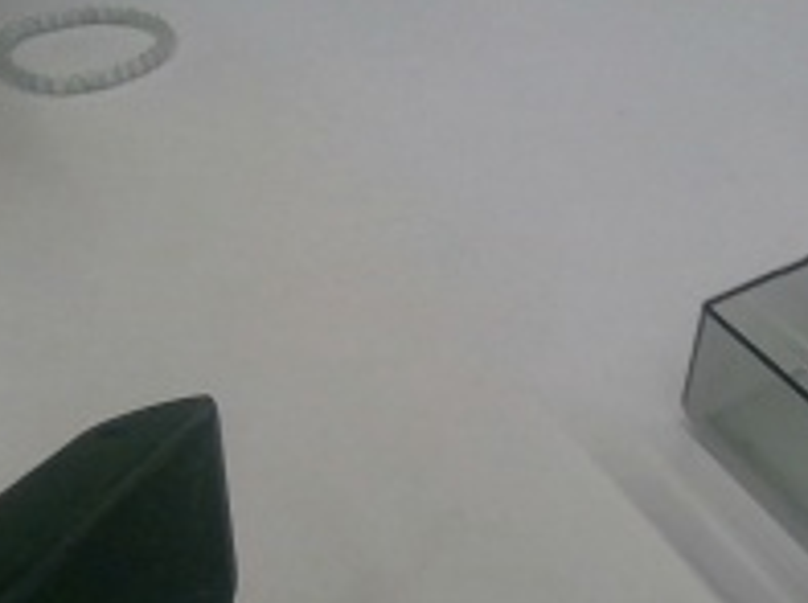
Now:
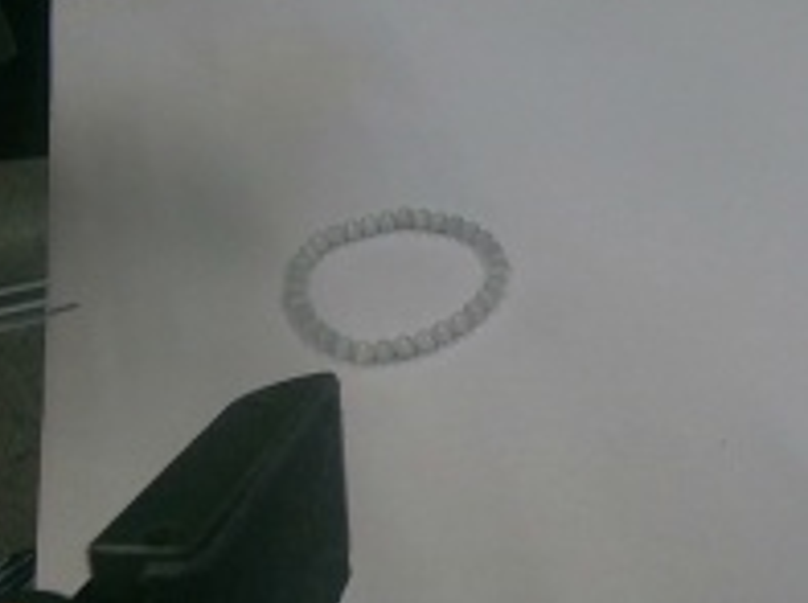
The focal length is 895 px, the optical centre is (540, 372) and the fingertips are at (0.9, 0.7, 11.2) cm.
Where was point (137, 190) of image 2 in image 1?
out of view
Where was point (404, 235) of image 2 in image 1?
[89, 27]
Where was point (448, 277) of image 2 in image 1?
[128, 45]
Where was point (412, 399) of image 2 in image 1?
[106, 116]
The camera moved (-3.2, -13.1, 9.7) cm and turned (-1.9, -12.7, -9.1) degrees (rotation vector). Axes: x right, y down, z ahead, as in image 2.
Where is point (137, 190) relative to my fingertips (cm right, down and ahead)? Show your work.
In image 1: out of view, so can't triangulate
Depth by eye ≈ 30.1 cm
Right of the camera = (x - centre x) · depth / focal length = (137 - 540) · 30.1 / 895 = -13.6 cm
Down from the camera = (y - centre y) · depth / focal length = (190 - 372) · 30.1 / 895 = -6.1 cm
From the fingertips = (right, down, depth) - fingertips = (-13.6, -6.1, 30.1) - (0.9, 0.7, 11.2) = (-14.5, -6.8, 18.9) cm
Between the fingers? no
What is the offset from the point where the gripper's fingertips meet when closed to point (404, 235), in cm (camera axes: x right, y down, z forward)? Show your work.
In image 1: (89, 27)
Lens distortion: small
Without the rotation = (89, 27) rotated by (1.9, 12.7, 9.1) degrees = (368, -29)
Disparity in y = -29 - 235 = -264 px
Pixels from centre = -29 - 372 = -401 px
Depth = (focal length · move down - pixels from centre · move ahead) / disparity = (895 · (-13.1) - (-401) · 9.7) / (-264) = (-11724.5 - (-3889.7)) / (-264) = -7834.8 / (-264) = 29.7 cm
Right of the camera = (x - centre x) · depth / focal length = (404 - 540) · 29.7 / 895 = -4.5 cm
Down from the camera = (y - centre y) · depth / focal length = (235 - 372) · 29.7 / 895 = -4.5 cm
From the fingertips = (right, down, depth) - fingertips = (-4.5, -4.5, 29.7) - (0.9, 0.7, 11.2) = (-5.4, -5.2, 18.5) cm
Between the fingers? no
